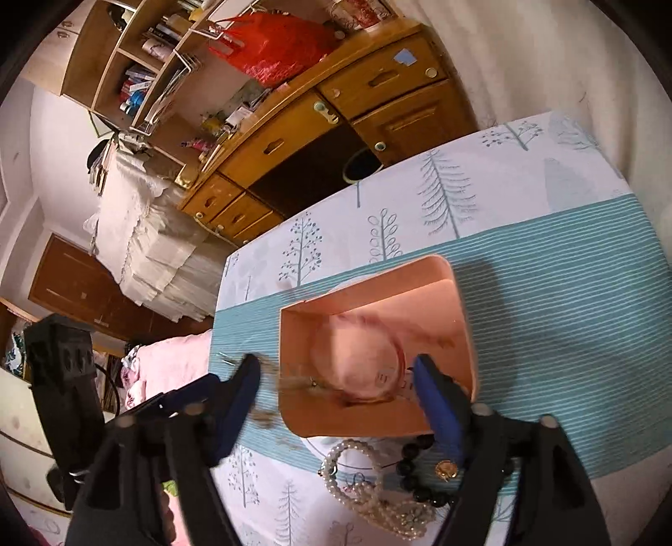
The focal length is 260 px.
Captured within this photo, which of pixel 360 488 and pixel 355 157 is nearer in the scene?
pixel 360 488

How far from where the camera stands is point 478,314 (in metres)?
0.189

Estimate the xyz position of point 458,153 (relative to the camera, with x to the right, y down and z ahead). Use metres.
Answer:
(0.144, -0.161, 0.251)

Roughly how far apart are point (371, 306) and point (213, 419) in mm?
202

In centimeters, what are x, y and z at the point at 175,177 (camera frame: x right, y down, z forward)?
(-82.9, -57.5, 103.5)

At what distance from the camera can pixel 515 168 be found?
19.8cm

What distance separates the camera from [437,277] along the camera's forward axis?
0.213 m

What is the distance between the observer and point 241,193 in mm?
932

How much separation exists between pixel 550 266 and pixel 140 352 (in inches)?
80.51

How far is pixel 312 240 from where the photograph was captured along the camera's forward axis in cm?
35.8

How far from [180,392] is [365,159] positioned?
3.733 ft

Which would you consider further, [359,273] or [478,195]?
[359,273]

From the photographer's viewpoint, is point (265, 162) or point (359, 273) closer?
point (359, 273)

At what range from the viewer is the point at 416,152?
730mm

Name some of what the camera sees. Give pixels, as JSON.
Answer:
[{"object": "red bangle", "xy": [399, 349]}, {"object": "pearl necklace", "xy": [378, 504]}]

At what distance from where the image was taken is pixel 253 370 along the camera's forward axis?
10.1 cm

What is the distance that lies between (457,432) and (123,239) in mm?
1874

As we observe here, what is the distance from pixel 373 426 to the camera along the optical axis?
0.591 feet
